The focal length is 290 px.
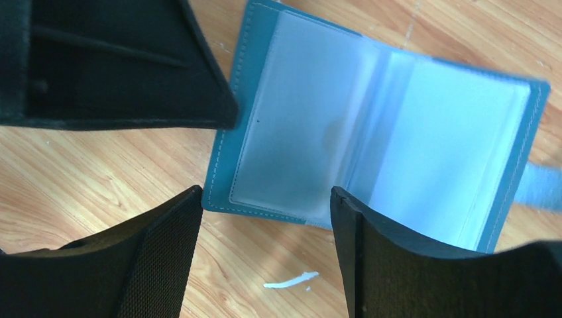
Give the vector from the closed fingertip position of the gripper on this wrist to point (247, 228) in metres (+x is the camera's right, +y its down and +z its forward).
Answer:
(-0.013, 0.023, 0.023)

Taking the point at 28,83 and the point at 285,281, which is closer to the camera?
the point at 28,83

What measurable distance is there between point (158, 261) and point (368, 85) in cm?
13.2

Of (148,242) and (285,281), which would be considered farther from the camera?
(285,281)

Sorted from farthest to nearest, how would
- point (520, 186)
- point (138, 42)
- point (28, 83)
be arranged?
point (520, 186), point (138, 42), point (28, 83)

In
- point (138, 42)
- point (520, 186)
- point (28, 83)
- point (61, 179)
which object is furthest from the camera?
point (61, 179)

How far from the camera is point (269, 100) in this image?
0.464 feet

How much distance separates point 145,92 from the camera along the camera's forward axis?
9.9 centimetres

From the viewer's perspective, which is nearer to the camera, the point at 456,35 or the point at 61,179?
the point at 456,35

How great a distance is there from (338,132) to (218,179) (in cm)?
6.9

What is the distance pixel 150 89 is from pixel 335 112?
0.299 ft

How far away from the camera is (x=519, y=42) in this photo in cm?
14.7

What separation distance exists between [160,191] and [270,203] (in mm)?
72

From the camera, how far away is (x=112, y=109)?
0.091m

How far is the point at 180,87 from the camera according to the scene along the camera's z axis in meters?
0.107

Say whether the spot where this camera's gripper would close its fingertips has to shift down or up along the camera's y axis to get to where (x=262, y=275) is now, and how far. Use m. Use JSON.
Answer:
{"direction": "down", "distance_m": 0.052}

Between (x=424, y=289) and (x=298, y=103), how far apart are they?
106 millimetres

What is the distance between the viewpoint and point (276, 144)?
0.149 metres

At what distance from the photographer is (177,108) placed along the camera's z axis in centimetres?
11.0

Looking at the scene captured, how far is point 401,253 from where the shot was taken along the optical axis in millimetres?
65

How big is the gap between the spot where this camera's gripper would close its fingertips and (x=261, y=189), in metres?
0.007

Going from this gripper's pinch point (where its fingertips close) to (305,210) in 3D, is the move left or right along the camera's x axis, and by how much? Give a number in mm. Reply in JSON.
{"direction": "right", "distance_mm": 21}

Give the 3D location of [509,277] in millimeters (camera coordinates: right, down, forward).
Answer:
(31, 16, 38)

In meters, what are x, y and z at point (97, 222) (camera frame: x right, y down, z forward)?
(-0.118, 0.042, 0.185)

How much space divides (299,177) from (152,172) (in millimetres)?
93

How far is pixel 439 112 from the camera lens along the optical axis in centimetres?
15.2

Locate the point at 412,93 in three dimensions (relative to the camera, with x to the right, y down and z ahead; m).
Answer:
(0.073, -0.035, 0.153)
